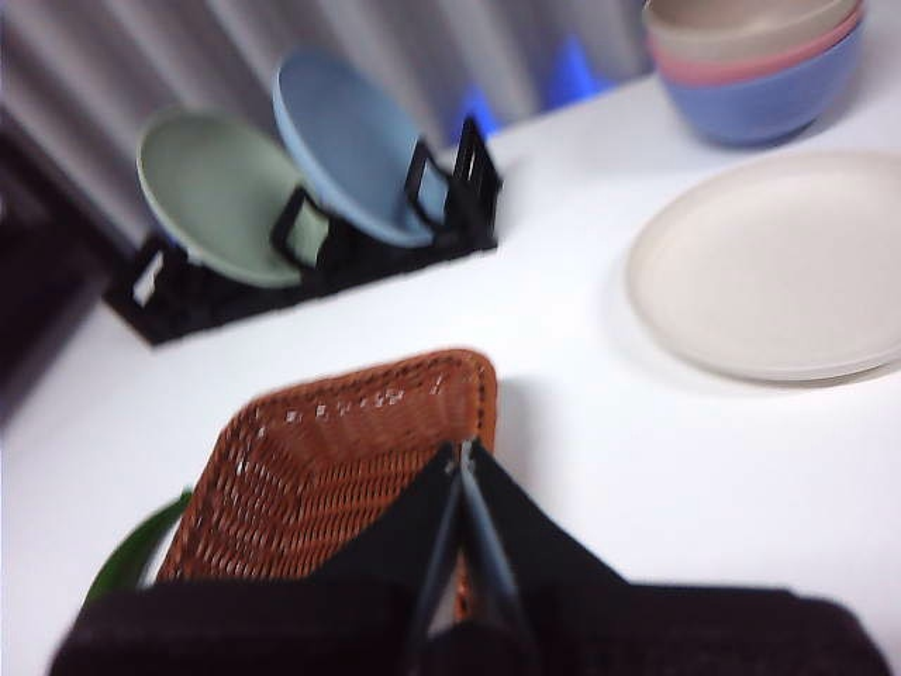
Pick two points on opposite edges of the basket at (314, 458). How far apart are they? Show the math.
Real span ~ 21.9 cm
Edges: (159, 571), (475, 352)
Span in the image = sqrt((475 - 159)**2 + (571 - 352)**2) = 384 px
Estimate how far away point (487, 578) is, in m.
0.096
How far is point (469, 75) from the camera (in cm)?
70.0
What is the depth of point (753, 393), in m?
0.357
